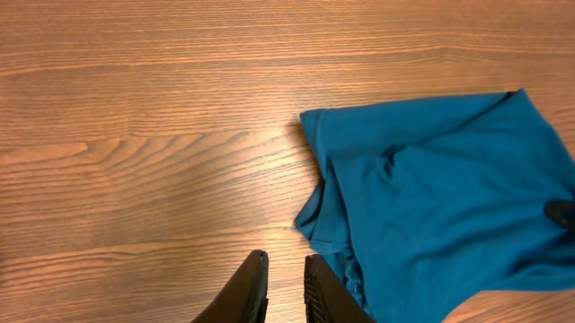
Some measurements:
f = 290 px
How much do the fingers need to go left or right to get in line with the plain mid-blue garment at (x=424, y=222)?
(A) left 7.0 in
(B) right 7.0 in

B

How far forward along the gripper's axis does the plain mid-blue garment sit relative to the gripper's fingertips?
(A) 20.3 in
(B) 9.3 in
(C) 44.4 in
(D) 4.3 in

B

